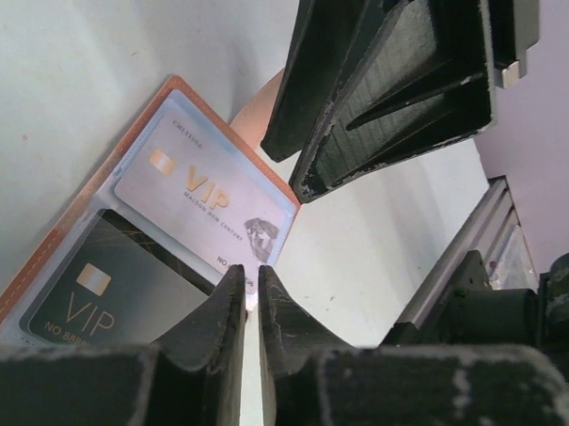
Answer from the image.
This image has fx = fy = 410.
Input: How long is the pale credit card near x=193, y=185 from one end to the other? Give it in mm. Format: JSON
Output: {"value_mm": 94}
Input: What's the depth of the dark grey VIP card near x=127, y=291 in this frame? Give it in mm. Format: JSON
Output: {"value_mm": 160}
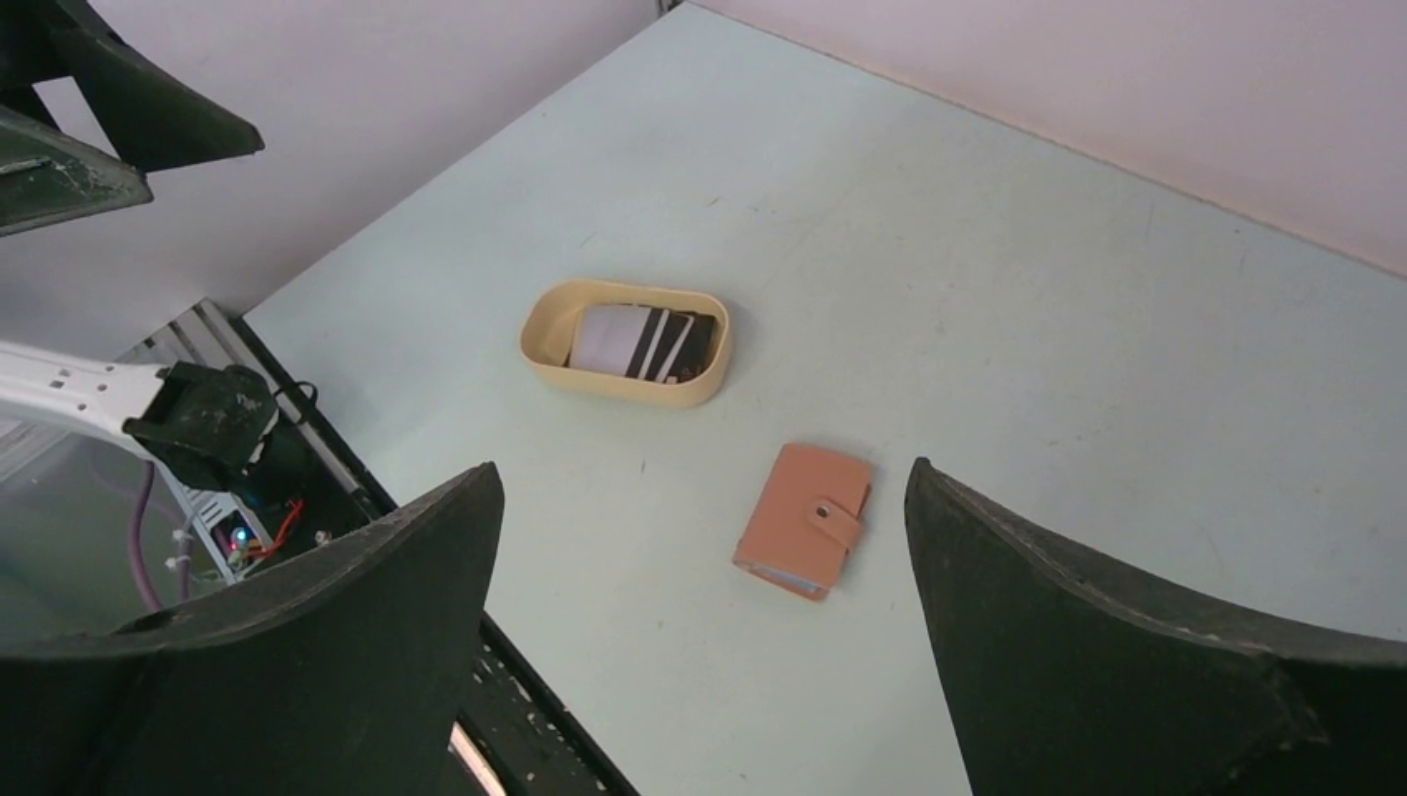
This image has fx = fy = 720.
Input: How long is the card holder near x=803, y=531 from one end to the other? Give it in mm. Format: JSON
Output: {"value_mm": 112}
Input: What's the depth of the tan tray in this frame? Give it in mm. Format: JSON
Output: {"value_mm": 676}
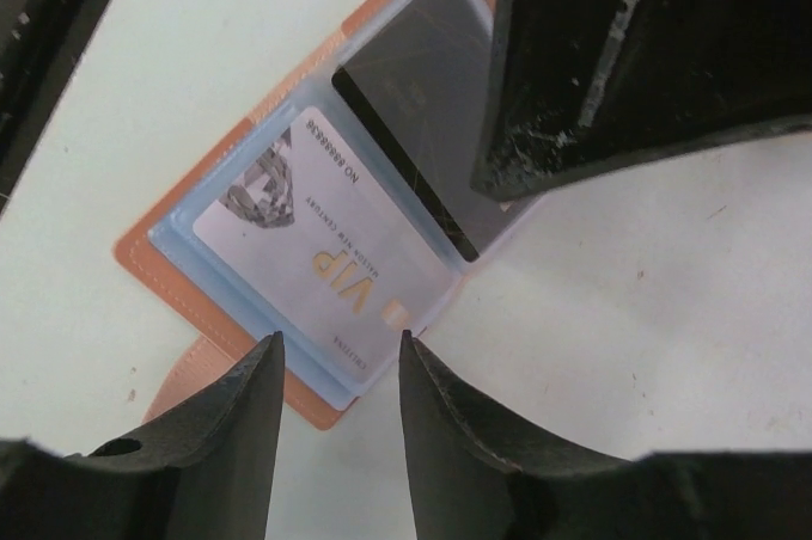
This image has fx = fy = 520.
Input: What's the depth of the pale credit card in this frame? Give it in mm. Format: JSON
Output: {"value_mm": 168}
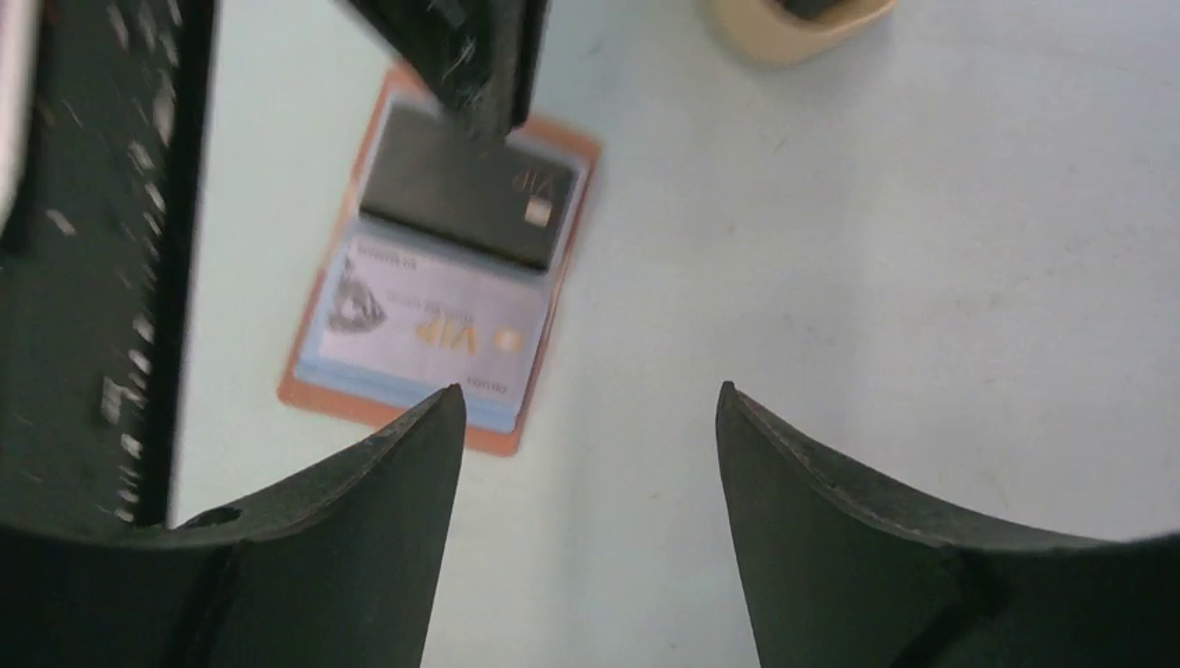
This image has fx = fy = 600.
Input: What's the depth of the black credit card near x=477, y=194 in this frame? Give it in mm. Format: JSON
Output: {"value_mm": 269}
